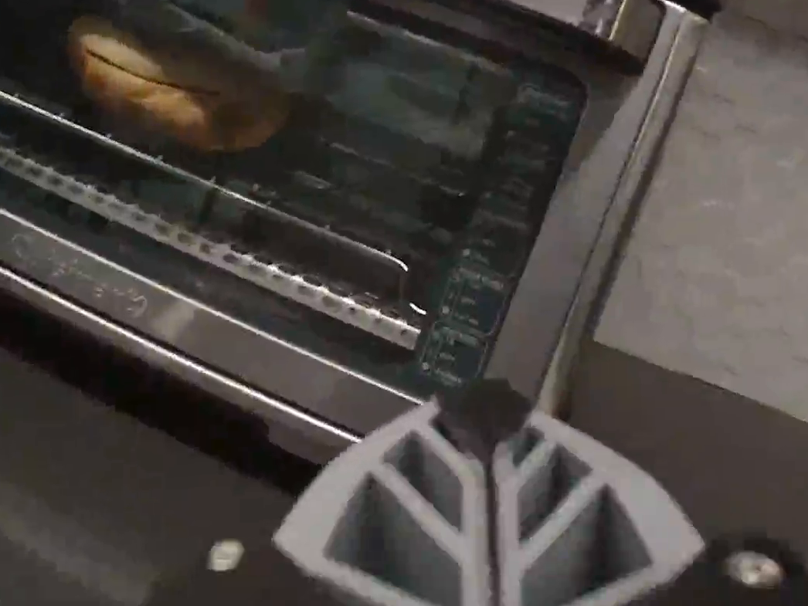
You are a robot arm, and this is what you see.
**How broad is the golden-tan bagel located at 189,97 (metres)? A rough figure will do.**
roughly 0.04 m

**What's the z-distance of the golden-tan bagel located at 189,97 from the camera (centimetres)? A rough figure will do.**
roughly 29 cm

